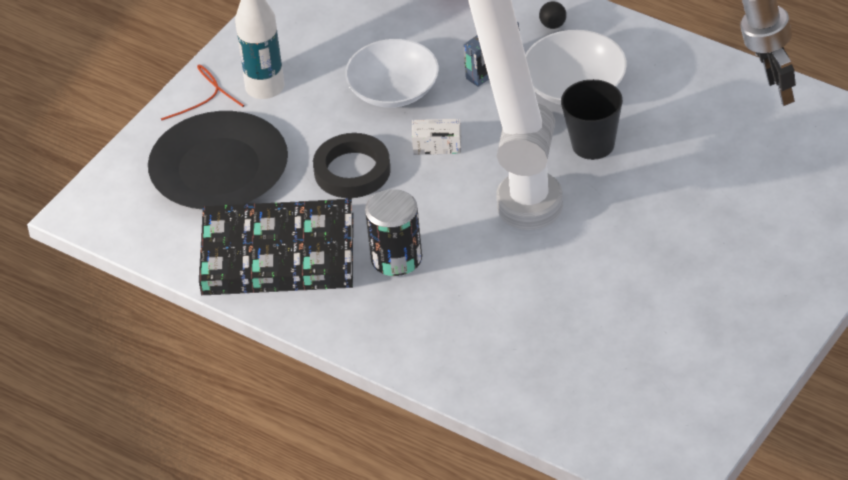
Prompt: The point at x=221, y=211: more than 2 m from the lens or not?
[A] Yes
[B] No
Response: A

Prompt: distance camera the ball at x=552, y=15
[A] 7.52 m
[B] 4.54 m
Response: B

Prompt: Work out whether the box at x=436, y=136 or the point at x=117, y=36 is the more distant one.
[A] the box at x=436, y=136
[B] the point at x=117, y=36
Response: B

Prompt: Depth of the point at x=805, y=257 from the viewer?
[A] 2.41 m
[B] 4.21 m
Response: B

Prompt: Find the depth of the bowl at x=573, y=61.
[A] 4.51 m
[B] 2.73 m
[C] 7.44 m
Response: A

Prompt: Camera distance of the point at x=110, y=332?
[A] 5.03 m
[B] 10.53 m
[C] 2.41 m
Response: A

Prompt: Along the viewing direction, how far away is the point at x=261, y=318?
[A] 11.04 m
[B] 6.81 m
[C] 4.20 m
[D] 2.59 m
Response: C

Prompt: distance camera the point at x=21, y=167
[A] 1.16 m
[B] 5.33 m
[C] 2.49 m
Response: B

